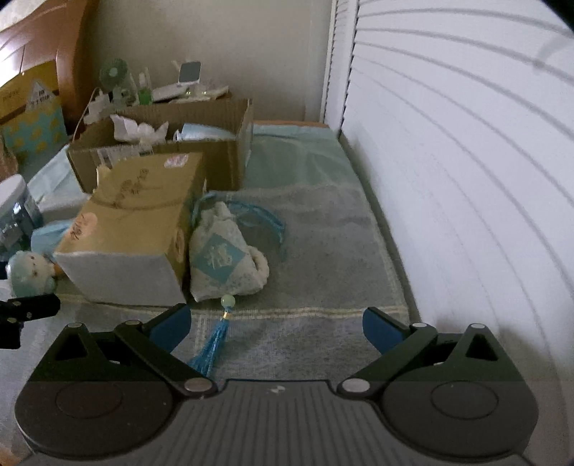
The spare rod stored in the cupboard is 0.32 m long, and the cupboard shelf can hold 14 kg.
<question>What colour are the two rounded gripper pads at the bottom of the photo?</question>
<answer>The gripper pads are black.</answer>
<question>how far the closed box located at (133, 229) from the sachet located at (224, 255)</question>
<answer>0.064 m</answer>
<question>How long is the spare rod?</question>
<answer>0.32 m</answer>
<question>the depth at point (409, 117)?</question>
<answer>0.208 m</answer>
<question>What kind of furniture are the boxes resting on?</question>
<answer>Table</answer>
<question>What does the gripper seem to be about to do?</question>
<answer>It seems to be reaching towards the small pouch with blue ribbon, perhaps to pick it up.</answer>
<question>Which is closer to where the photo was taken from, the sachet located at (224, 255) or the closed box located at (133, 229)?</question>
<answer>the closed box</answer>
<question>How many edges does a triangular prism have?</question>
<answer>A triangular prism has nine edges.</answer>
